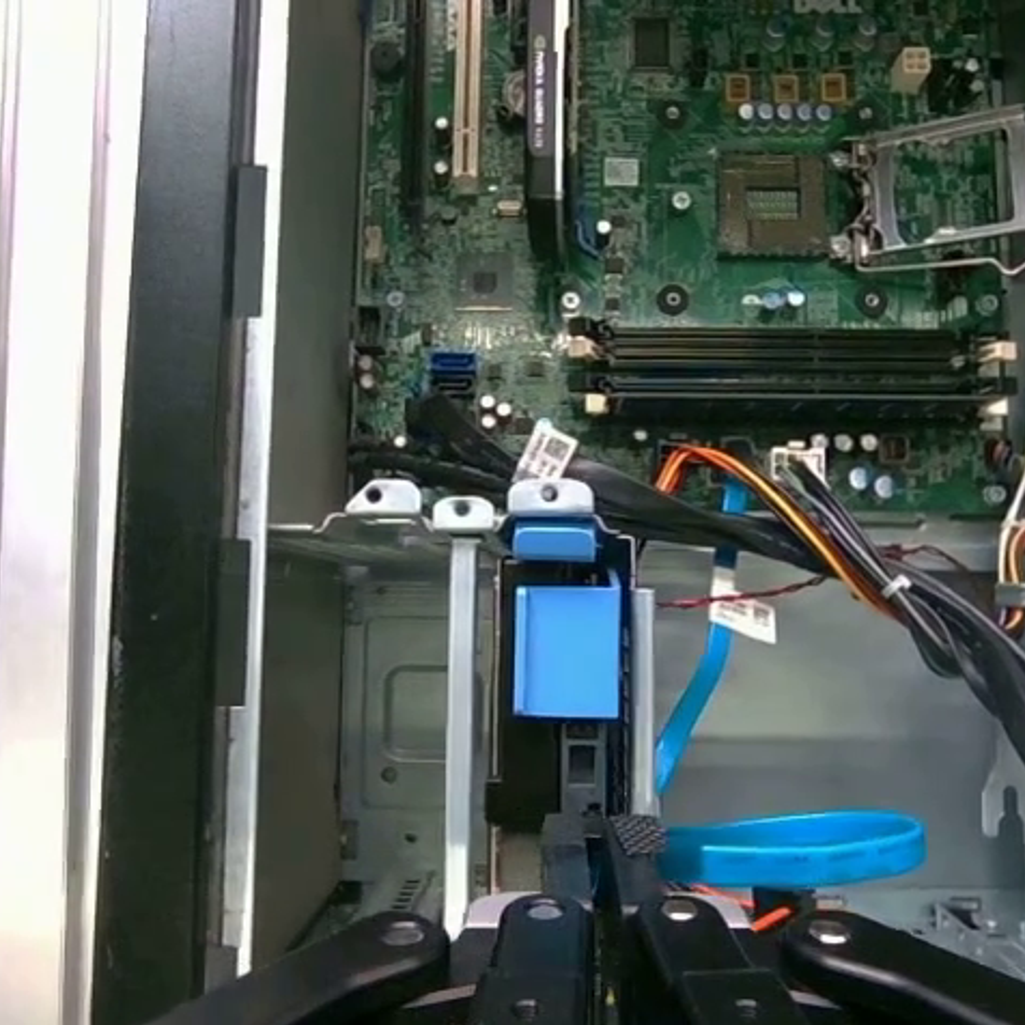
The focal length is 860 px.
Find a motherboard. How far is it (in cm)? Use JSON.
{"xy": [722, 194], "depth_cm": 32.5}
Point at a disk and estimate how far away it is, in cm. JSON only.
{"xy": [565, 649], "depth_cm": 17.3}
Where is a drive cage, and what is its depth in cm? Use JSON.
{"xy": [464, 711], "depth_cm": 17.5}
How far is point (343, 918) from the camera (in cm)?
28.2
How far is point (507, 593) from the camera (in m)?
0.178
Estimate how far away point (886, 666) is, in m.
0.327
